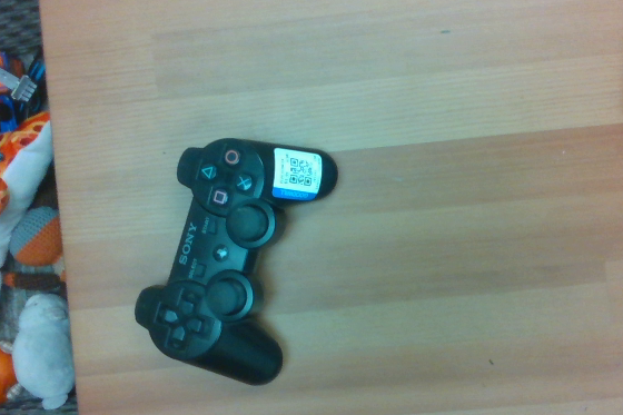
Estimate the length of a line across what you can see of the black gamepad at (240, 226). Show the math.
Actual size ≈ 14.0 cm
Edge pixels: (199, 366), (265, 142)
Size in pixels = √((265 - 199)² + (366 - 142)²) = 234 px
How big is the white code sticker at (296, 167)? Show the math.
Actual size ≈ 2.9 cm
Edge pixels: (294, 198), (298, 151)
Size in pixels = √((298 - 294)² + (198 - 151)²) = 47 px
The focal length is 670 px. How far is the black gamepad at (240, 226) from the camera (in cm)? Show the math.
Depth = focal length × actual size / size in pixels = 670 × 14.0 / 234 = 40.1 cm
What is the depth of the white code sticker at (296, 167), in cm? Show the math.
Depth = focal length × actual size / size in pixels = 670 × 2.9 / 47 = 41.3 cm
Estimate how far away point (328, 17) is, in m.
0.454
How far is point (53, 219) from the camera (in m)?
0.853
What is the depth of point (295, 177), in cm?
41.2
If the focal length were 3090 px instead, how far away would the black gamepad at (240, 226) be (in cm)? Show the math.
Depth = focal length × actual size / size in pixels = 3090 × 14.0 / 234 = 184.9 cm
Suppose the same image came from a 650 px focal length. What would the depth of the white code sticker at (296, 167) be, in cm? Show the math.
Depth = focal length × actual size / size in pixels = 650 × 2.9 / 47 = 40.1 cm
